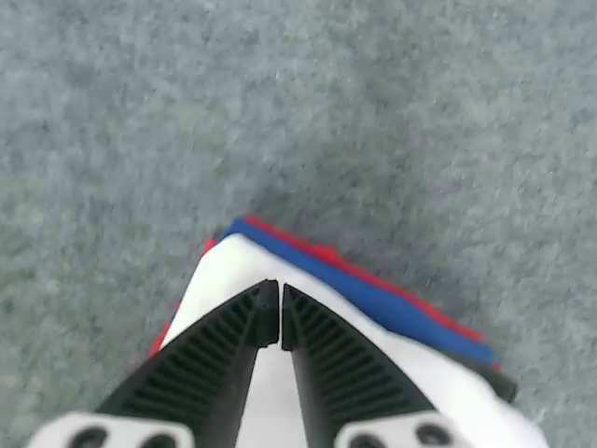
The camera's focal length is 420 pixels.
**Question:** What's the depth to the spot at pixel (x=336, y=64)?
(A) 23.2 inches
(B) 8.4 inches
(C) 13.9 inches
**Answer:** B

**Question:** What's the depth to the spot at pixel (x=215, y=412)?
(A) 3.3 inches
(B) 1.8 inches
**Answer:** A

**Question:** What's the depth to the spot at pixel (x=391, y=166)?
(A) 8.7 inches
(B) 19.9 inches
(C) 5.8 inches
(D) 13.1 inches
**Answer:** A

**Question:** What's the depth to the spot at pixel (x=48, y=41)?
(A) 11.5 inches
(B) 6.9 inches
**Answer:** B

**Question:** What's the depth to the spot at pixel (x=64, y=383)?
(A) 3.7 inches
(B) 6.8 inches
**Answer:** B

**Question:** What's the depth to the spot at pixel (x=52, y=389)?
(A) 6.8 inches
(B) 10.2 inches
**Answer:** A

